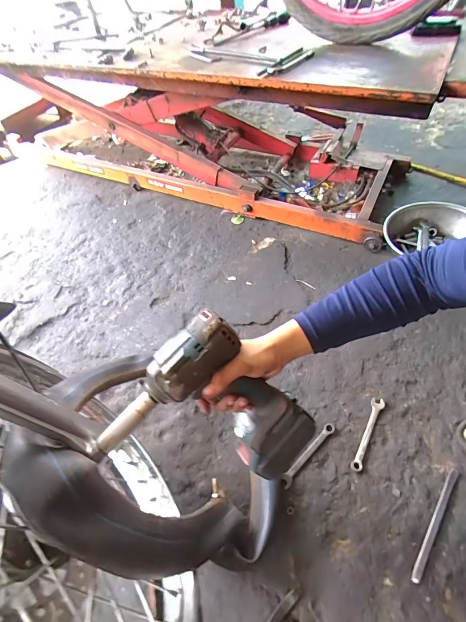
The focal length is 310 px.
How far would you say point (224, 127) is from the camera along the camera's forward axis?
118.1cm

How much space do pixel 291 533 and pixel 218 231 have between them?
844 millimetres

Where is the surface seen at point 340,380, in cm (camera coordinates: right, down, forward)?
(24.5, 15.8, 70.6)

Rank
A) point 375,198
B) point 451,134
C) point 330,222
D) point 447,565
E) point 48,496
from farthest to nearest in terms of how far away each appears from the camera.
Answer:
point 451,134 > point 375,198 > point 330,222 > point 447,565 > point 48,496

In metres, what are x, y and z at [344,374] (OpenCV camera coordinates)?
(0.257, 0.145, 0.713)

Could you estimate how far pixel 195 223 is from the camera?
1.09 meters

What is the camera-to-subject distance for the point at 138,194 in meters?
1.24

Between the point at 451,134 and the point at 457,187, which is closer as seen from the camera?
the point at 457,187

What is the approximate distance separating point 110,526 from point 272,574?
345 mm

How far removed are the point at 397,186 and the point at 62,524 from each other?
1.26 meters

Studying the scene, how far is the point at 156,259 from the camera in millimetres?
1003

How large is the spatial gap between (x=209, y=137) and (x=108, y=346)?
31.92 inches

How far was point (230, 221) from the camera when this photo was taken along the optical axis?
108.4 cm

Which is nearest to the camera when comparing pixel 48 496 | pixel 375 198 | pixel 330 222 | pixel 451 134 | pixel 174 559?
pixel 48 496

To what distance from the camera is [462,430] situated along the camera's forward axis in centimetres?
59.9

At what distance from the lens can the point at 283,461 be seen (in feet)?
1.47

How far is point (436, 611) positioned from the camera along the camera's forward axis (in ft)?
1.55

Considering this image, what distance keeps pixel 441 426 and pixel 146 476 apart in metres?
0.58

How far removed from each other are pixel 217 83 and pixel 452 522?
3.275 feet

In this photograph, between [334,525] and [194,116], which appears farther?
[194,116]

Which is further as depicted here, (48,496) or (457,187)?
(457,187)

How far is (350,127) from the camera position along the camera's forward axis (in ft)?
4.01

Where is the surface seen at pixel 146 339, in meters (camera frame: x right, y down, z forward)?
(-0.229, 0.076, 0.820)
